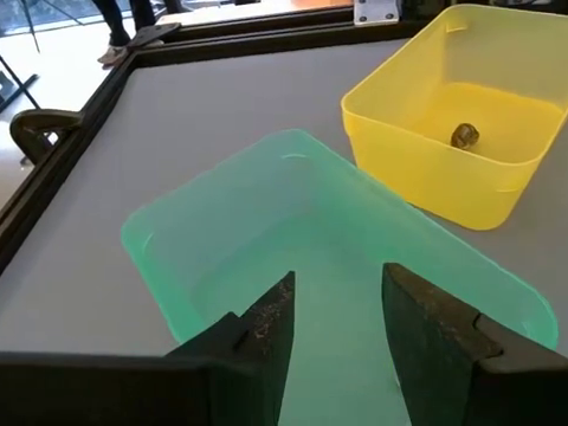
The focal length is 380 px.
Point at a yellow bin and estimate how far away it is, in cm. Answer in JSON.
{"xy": [492, 71], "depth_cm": 33.9}
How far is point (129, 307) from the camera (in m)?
0.255
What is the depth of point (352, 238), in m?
0.250
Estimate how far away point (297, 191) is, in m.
0.266
